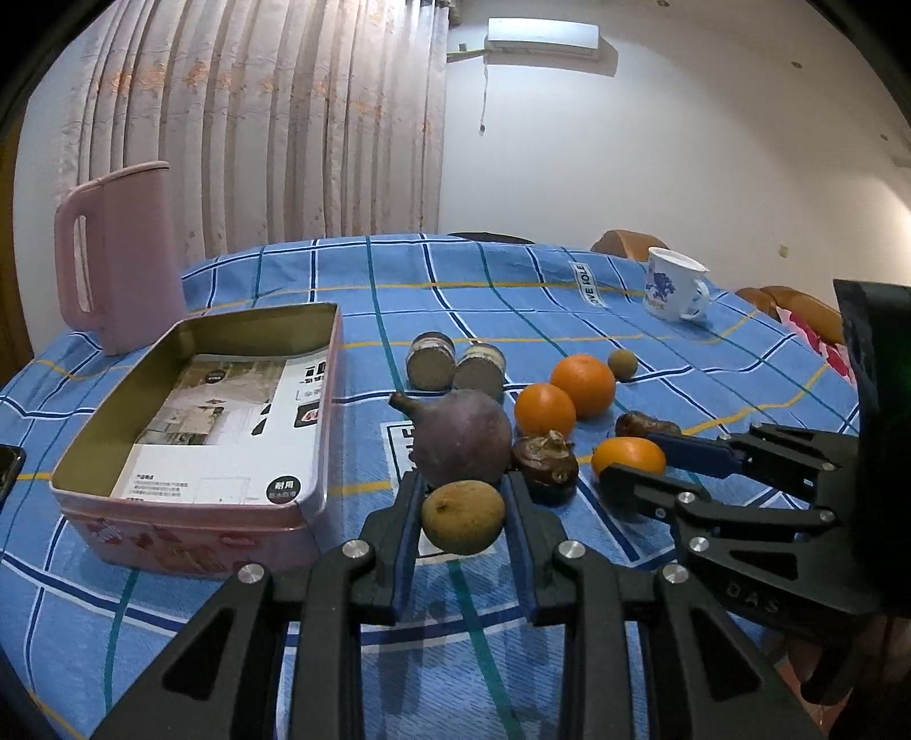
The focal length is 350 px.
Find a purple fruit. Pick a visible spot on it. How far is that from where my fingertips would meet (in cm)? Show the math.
Where the fingertips would meet: at (458, 483), depth ≈ 13.1 cm
Purple fruit: at (463, 435), depth ≈ 14.3 cm
Forward = object depth - fingertip depth = 14.3 - 13.1 = 1.2 cm
Right of the fingertips ≈ 0.2 cm
Down from the fingertips ≈ -1.7 cm
Straight-line distance = √(forward² + right² + down²) = √(1.2² + 0.2² + (-1.7)²) = 2.1 cm
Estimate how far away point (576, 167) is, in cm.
206.3
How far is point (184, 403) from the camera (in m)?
0.203
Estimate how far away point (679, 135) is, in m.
1.644
